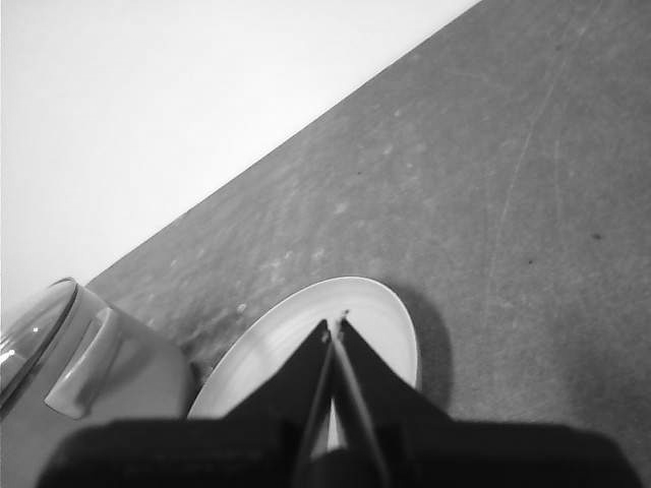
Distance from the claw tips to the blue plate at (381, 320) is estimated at 0.181 metres.
